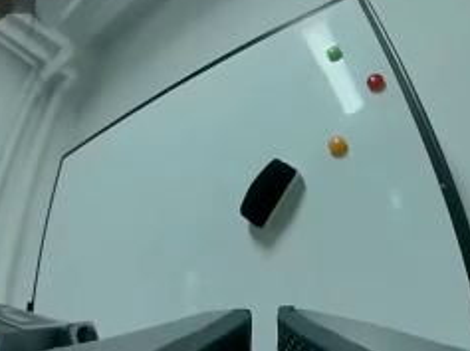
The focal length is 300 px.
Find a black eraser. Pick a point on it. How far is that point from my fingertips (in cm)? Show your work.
Where the fingertips would meet: at (244, 294), depth ≈ 10.7 cm
Black eraser: at (274, 179), depth ≈ 45.9 cm
Forward = object depth - fingertip depth = 45.9 - 10.7 = 35.2 cm
Right of the fingertips ≈ 2.5 cm
Down from the fingertips ≈ -1.3 cm
Straight-line distance = √(forward² + right² + down²) = √(35.2² + 2.5² + (-1.3)²) = 35.3 cm
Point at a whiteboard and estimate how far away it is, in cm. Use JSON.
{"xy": [147, 236], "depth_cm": 60.4}
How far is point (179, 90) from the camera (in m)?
0.770
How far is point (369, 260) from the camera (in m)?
0.369
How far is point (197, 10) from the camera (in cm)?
173.0
